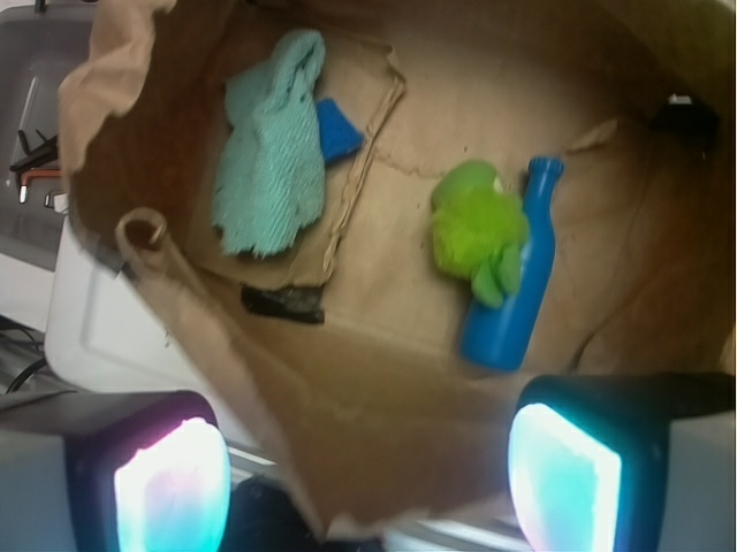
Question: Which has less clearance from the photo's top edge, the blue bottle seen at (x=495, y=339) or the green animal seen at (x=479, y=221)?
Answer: The green animal.

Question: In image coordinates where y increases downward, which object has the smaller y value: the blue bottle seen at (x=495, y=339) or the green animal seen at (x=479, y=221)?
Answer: The green animal.

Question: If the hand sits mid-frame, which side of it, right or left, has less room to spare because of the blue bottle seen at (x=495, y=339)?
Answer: Right.

